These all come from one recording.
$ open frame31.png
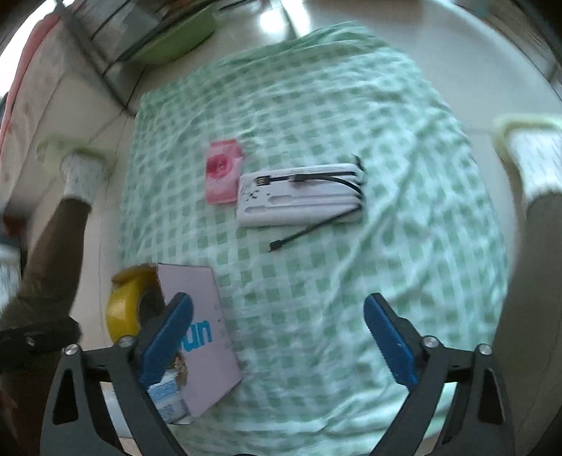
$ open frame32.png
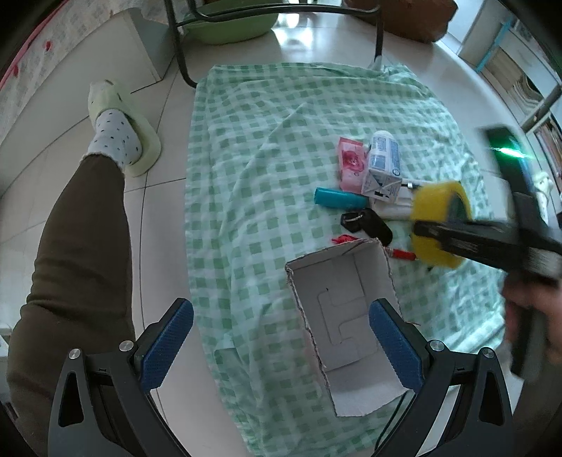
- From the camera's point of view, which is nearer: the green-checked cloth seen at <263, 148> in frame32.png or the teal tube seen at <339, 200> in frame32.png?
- the teal tube
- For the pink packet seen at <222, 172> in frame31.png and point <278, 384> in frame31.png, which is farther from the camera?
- the pink packet seen at <222, 172> in frame31.png
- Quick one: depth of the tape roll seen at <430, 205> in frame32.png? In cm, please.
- around 19.5 centimetres
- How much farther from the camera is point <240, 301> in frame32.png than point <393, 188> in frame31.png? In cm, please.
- 4.9 centimetres
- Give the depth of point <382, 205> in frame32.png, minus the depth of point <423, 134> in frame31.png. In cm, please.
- 6.2 centimetres
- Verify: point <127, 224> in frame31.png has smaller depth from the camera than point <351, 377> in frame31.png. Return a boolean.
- false
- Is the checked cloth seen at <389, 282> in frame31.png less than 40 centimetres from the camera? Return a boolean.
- true
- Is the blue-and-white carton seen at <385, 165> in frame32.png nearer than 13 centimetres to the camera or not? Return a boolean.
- false
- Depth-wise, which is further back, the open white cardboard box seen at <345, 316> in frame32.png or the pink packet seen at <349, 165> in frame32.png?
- the pink packet
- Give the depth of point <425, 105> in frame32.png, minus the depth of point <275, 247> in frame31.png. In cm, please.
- 11.0 centimetres
